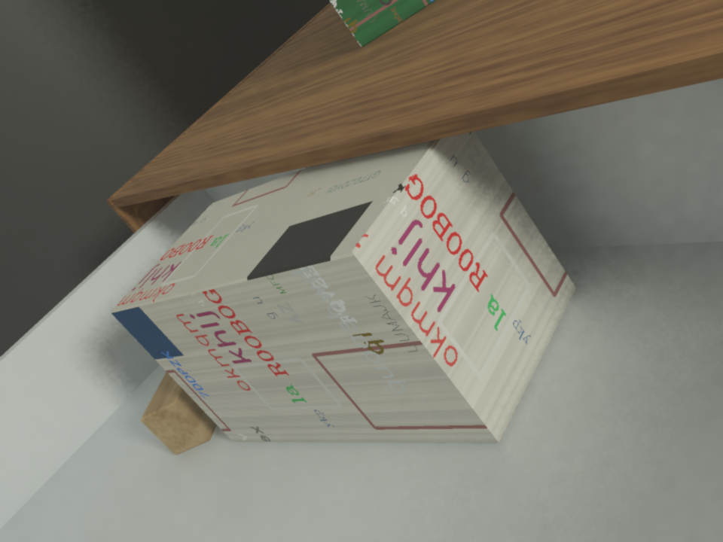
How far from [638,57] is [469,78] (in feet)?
0.213

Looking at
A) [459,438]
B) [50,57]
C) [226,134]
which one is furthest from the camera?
[50,57]

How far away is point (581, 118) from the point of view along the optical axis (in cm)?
24.5

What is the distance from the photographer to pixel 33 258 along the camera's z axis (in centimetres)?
64.9

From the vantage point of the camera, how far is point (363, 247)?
209 mm

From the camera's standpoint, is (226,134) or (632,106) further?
(226,134)

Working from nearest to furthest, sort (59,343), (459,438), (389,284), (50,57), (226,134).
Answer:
(389,284), (459,438), (226,134), (59,343), (50,57)

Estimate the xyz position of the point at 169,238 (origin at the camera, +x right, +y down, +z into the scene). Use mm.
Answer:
(-102, -17, 452)

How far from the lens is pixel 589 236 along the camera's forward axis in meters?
0.281

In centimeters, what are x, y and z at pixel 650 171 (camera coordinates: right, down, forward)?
(8.2, -2.8, 24.2)

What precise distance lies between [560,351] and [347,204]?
0.076m

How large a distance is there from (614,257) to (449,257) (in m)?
0.069

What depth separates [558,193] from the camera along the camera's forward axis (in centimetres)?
27.5

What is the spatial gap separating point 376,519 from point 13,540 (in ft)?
0.729

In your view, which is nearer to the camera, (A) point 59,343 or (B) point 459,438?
(B) point 459,438

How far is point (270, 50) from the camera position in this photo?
66.1cm

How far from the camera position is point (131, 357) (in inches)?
17.32

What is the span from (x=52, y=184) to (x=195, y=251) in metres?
0.391

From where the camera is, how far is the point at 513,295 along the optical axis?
247mm

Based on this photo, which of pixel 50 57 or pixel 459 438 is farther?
pixel 50 57

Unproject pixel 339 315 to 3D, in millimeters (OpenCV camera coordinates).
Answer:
(-6, 12, 229)

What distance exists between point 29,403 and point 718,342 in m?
0.323

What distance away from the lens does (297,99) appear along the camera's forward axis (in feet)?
1.159
